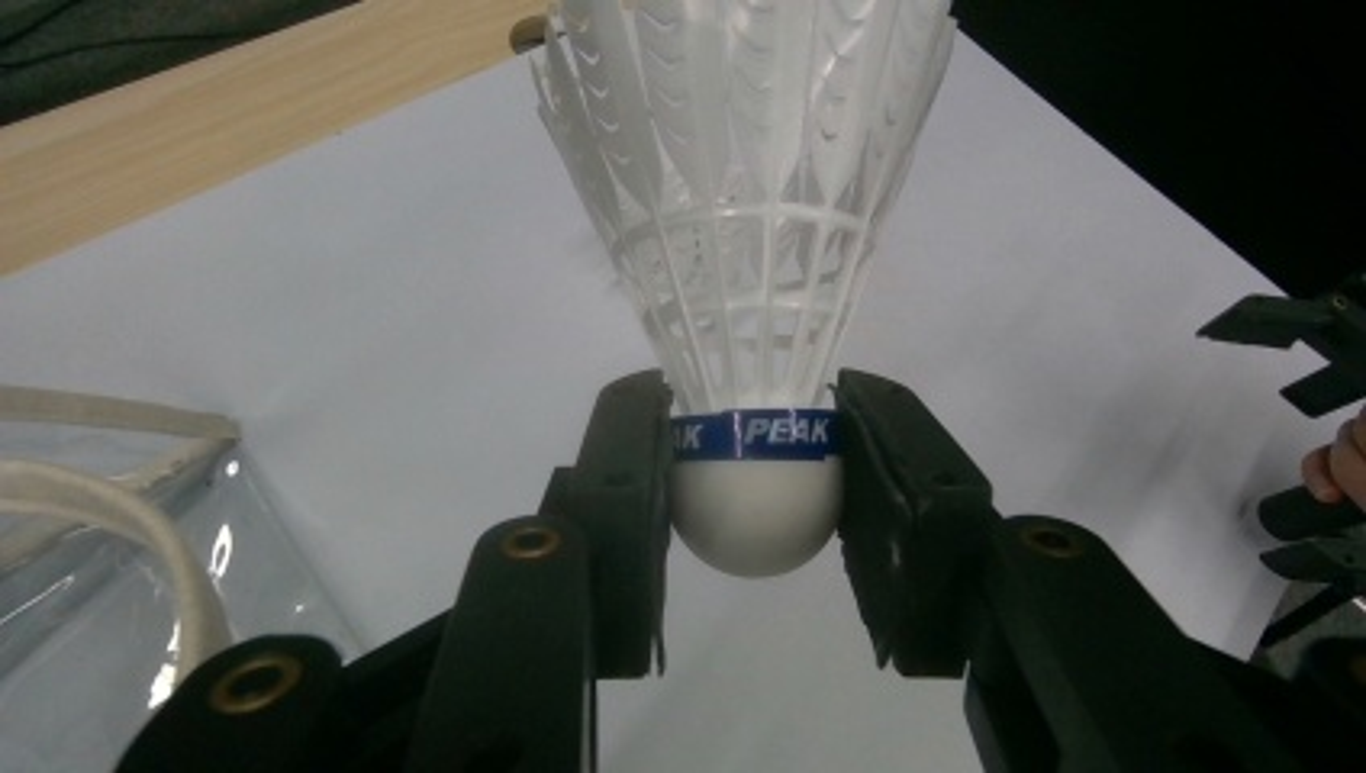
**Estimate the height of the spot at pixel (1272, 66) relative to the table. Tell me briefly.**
It's 4.9 centimetres up.

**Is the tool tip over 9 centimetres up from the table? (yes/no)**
Yes.

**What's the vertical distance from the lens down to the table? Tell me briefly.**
The camera is at 30.4 centimetres.

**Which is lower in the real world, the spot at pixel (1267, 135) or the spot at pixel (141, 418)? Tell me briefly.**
The spot at pixel (1267, 135) is lower.

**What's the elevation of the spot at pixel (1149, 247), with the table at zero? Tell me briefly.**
It's 0.0 centimetres up.

